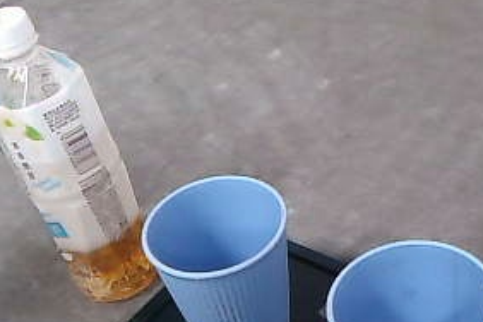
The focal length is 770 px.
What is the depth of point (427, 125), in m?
0.64
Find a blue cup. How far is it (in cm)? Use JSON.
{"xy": [214, 235], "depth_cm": 47.4}
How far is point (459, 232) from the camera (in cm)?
54.6
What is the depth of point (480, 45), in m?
0.71
